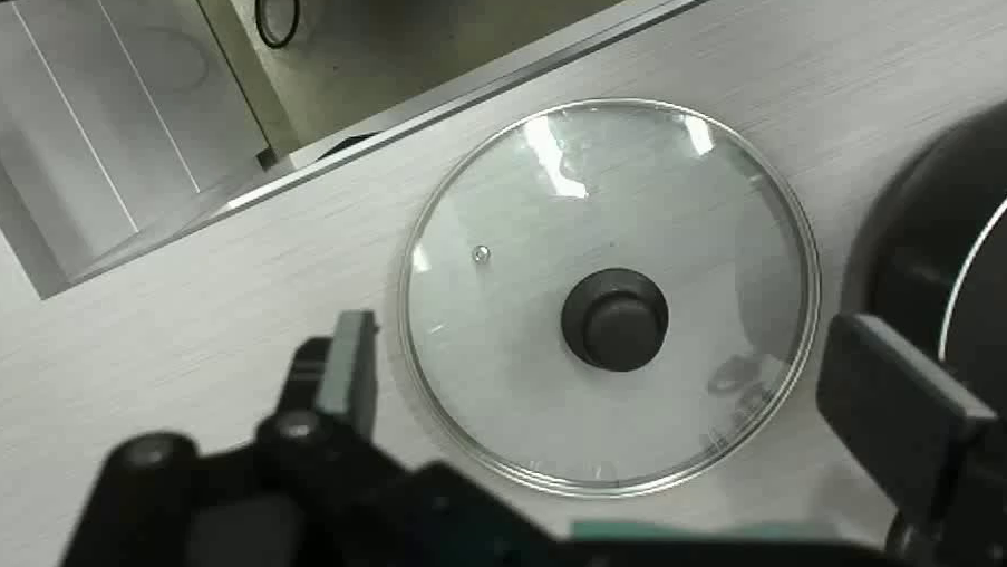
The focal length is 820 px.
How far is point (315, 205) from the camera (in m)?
0.498
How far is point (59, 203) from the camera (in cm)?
65.0
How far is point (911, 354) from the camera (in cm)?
14.0
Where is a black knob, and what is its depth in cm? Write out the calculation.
Location: (616, 309)
Edges: (598, 367), (630, 270)
Size in pixels = √((630 − 598)² + (367 − 270)²) = 102 px
Actual size ≈ 5.8 cm
Distance = focal length × actual size ÷ size in pixels = 820 × 5.8 ÷ 102 = 46.6 cm
